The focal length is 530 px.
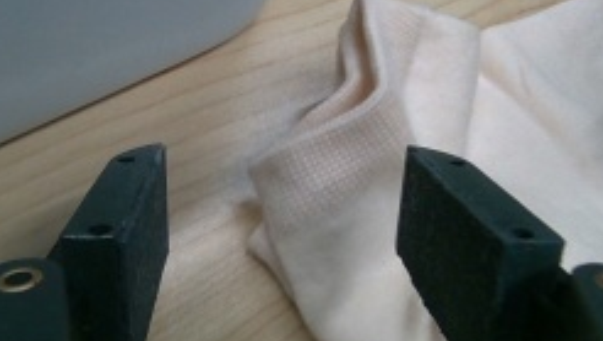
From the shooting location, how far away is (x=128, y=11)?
0.359ft

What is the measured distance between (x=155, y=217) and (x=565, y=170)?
12.9cm

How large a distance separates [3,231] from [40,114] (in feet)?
0.09

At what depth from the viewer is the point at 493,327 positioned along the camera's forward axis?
0.239ft

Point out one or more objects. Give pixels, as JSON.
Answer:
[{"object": "sock", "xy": [400, 268]}]

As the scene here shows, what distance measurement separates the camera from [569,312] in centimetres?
6.7

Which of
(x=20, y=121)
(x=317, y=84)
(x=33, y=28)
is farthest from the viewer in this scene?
(x=317, y=84)

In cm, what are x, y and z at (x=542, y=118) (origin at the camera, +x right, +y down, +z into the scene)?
(7.3, -1.6, 17.4)

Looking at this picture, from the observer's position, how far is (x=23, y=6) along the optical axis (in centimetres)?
8.8

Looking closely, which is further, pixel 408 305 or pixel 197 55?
pixel 197 55

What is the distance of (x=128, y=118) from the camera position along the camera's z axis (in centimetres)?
13.5

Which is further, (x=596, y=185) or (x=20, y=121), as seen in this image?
(x=596, y=185)

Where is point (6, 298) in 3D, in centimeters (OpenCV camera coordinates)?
(-3.4, 1.5, 5.8)

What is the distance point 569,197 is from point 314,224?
9.0 cm

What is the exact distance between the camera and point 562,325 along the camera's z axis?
0.07 m

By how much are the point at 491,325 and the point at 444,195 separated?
0.02m

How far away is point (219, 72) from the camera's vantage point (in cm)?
15.2

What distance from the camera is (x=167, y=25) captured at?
125 mm
